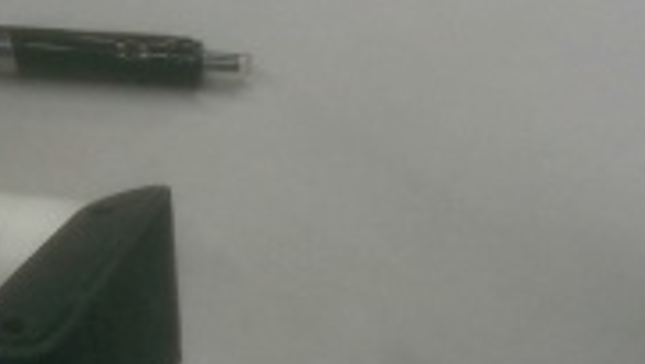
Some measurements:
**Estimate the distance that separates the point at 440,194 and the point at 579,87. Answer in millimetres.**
My estimate is 51mm.

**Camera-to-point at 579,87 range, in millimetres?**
The point at 579,87 sits about 190mm away.

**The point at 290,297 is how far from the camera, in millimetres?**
That's 152mm.

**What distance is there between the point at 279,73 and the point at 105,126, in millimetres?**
About 43mm, straight-line.

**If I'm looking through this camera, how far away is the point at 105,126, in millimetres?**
That's 181mm.

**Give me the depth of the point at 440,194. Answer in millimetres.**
That's 169mm.

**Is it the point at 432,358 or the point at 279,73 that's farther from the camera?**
The point at 279,73 is further away.

